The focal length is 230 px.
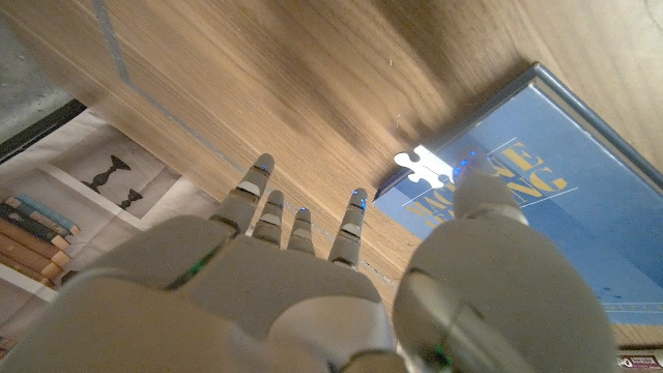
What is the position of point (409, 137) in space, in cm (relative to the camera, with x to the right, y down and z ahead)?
(6.3, -4.5, 19.7)

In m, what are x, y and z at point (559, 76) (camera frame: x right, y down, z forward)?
(0.122, -0.060, 0.126)

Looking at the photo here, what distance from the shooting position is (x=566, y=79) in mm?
126

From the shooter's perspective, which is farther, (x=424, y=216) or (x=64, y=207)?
(x=64, y=207)

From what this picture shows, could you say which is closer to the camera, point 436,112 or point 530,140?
point 530,140

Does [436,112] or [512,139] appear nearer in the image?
[512,139]

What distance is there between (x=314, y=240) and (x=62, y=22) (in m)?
0.465

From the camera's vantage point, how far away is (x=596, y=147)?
12.4cm

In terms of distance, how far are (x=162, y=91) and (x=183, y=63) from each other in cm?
9.5

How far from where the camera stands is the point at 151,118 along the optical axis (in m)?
0.400

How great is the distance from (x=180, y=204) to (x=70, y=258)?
8.04 inches

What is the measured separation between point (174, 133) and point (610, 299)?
1.929 ft

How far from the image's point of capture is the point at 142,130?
461 mm

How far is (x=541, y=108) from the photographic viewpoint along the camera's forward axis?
12.2 cm

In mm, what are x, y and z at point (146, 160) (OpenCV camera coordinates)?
(-452, -77, 555)

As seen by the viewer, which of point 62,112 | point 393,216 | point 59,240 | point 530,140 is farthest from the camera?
point 62,112

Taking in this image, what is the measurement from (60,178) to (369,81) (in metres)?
0.672

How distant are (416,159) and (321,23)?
4.42 inches

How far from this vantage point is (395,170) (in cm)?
23.3

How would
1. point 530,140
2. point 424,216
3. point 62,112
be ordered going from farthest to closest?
point 62,112 > point 424,216 > point 530,140

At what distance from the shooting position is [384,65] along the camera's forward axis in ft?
0.532

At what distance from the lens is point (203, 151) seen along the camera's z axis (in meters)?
0.404

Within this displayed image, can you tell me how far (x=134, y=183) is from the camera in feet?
1.752
